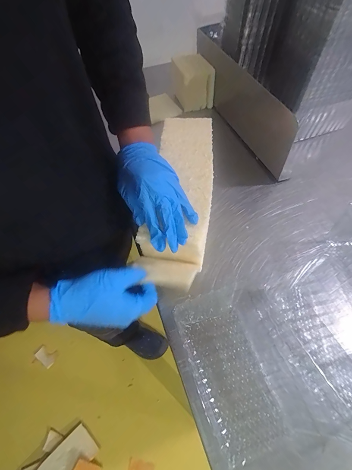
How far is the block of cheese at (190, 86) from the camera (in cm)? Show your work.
Opposite edges: (193, 54), (193, 111)
Actual span ≈ 15.5 cm
Span in pixels = 111 - 54 = 57 px
Focal length ≈ 260 px
Distance from the camera = focal length * actual span / span in pixels = 260 * 15.5 / 57 = 70.7 cm
